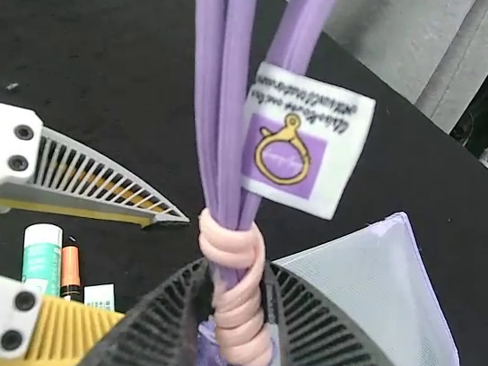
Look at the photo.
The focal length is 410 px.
What's the distance from my viewpoint to the white tag @ 307,124, in mm? Number only. 90
Can you estimate how wide the white tag @ 307,124 actually is, in mm? Number only. 27
